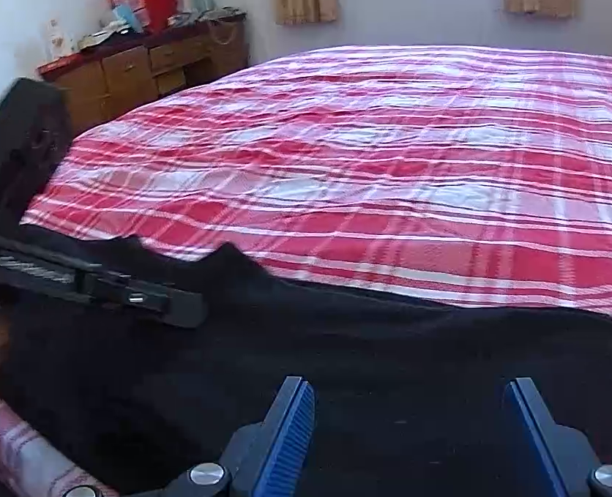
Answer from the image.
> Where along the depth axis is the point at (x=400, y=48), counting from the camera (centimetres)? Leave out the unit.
132.4
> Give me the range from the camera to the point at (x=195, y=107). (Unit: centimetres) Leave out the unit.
84.3
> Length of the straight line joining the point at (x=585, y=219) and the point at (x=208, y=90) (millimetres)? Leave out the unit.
863
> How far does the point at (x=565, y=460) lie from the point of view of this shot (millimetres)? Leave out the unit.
70
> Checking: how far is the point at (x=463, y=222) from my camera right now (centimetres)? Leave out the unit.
31.9
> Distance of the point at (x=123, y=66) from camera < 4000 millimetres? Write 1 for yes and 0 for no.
1
